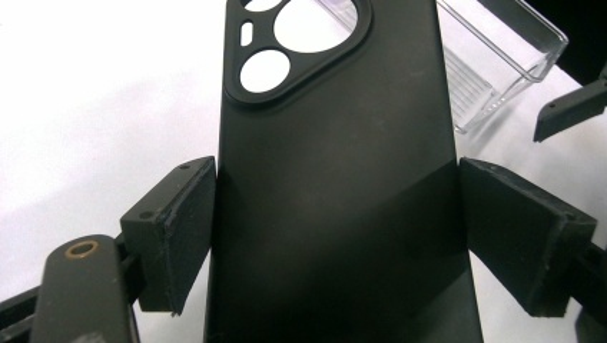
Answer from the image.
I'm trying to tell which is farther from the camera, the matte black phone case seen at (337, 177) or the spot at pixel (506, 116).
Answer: The spot at pixel (506, 116)
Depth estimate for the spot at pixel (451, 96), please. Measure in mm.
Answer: Approximately 298 mm
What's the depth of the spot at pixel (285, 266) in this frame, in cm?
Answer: Approximately 8.9 cm
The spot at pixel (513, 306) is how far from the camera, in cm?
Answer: Approximately 21.7 cm
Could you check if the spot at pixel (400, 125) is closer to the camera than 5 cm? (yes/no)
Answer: No
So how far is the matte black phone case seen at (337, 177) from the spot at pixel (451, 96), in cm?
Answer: Approximately 25.5 cm
